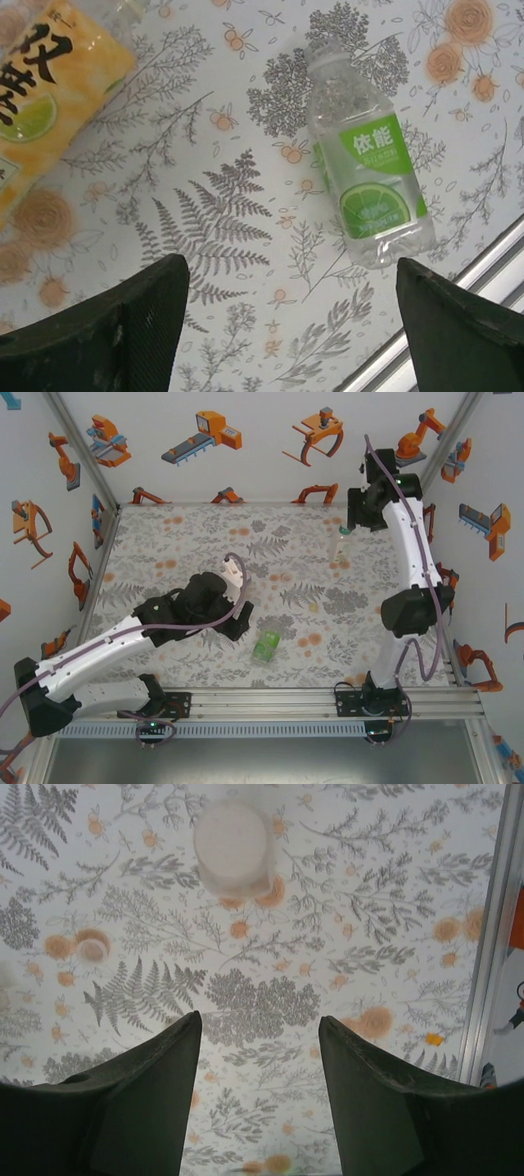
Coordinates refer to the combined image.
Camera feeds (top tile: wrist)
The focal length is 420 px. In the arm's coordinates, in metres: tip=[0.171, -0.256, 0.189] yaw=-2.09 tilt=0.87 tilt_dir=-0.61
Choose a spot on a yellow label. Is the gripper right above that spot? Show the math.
Yellow label: pixel (23, 114)
Spot straight below the gripper: (268, 234)
Offset right in the picture ≈ -0.150 m
Offset up in the picture ≈ 0.078 m
Picture right, in the arm's axes = (cos(yaw), sin(yaw)) = (cos(-2.09), sin(-2.09)) = (-0.496, -0.868)
Picture up, in the arm's axes = (-sin(yaw), cos(yaw)) = (0.868, -0.496)
Move = offset right * picture right + offset up * picture up = -0.150 * (-0.496, -0.868) + 0.078 * (0.868, -0.496) = (0.142, 0.092) m
Goal = tip + move = (0.171, -0.256) + (0.142, 0.092) = (0.313, -0.164) m
Distance to move = sqrt(0.142^2 + 0.092^2) = 0.169 m
Lined up (within 0.02 m)? 0.169 >= 0.02, so no
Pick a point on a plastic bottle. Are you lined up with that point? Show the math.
Plastic bottle: pixel (371, 167)
Spot straight below the gripper: (268, 234)
Offset right in the picture ≈ 0.065 m
Offset up in the picture ≈ 0.047 m
Picture right, in the arm's axes = (cos(yaw), sin(yaw)) = (cos(-2.09), sin(-2.09)) = (-0.496, -0.868)
Picture up, in the arm's axes = (-sin(yaw), cos(yaw)) = (0.868, -0.496)
Move = offset right * picture right + offset up * picture up = 0.065 * (-0.496, -0.868) + 0.047 * (0.868, -0.496) = (0.009, -0.080) m
Goal = tip + move = (0.171, -0.256) + (0.009, -0.080) = (0.180, -0.336) m
Distance to move = sqrt(0.009^2 + (-0.080)^2) = 0.081 m
Lined up (within 0.02 m)? 0.081 >= 0.02, so no
